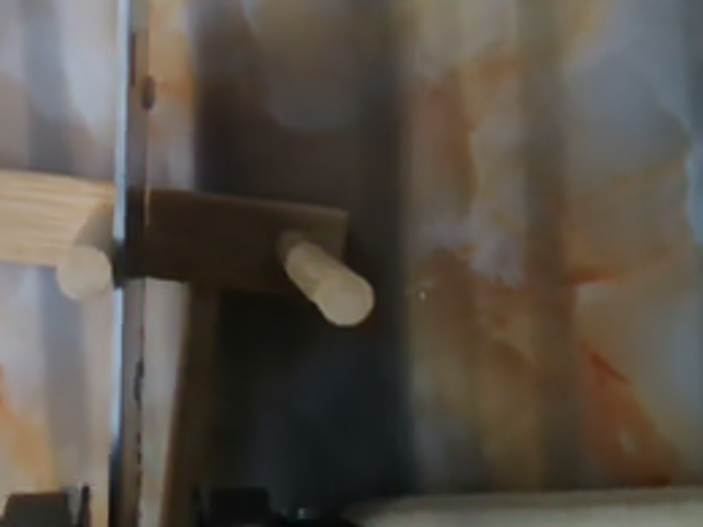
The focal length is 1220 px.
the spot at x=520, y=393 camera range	31 centimeters
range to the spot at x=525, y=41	30 centimeters
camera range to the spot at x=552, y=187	31 centimeters
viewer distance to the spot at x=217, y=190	29 centimeters
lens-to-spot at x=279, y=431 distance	30 centimeters
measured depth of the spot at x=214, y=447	30 centimeters
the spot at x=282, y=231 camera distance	28 centimeters
